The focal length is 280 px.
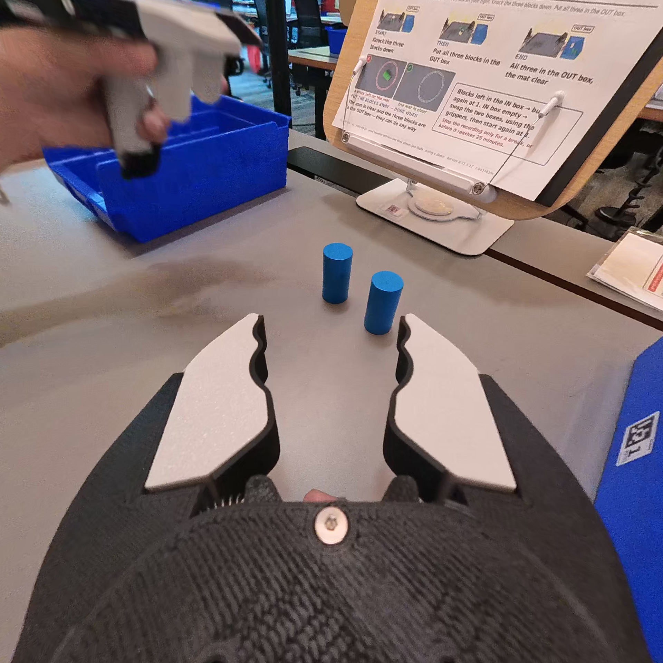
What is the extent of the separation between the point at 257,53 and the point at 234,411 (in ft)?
21.060

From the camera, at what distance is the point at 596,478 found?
209 millimetres

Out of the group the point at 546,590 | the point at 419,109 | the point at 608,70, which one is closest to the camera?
the point at 546,590

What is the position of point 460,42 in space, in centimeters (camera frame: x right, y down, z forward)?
(13.4, -30.1, 28.9)

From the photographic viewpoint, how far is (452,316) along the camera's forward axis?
0.313 m

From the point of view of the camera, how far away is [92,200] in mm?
340

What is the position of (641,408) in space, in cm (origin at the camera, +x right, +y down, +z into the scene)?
(24.3, 6.0, 21.8)

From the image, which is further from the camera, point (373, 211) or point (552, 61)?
point (373, 211)

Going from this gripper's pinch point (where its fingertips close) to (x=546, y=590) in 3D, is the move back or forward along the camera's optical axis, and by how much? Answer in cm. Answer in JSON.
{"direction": "back", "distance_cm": 10.2}

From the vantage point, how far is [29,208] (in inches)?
16.48

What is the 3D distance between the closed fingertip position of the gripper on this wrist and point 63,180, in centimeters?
48.9

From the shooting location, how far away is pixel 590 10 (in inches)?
9.14

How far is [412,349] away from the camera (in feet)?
0.331

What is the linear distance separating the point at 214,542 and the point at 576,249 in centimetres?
55.1

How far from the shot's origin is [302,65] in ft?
5.995

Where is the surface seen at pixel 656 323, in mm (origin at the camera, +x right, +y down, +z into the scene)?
(372, -9, 318)

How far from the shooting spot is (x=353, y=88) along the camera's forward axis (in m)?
0.366

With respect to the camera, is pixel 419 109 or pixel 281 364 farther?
pixel 419 109

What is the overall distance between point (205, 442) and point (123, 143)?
28.4 cm

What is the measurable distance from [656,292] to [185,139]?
760mm

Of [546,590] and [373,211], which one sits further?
[373,211]

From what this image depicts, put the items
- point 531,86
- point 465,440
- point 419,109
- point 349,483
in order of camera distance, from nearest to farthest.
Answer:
point 465,440 → point 349,483 → point 531,86 → point 419,109

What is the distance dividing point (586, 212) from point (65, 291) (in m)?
2.907

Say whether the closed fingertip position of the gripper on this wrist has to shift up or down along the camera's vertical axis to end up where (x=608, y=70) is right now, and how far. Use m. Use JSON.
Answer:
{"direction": "up", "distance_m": 0.210}

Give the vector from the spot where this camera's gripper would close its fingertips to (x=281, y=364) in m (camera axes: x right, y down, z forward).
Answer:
(-0.048, 0.038, 0.119)

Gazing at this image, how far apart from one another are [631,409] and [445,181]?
0.268 meters

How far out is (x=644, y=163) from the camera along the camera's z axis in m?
2.618
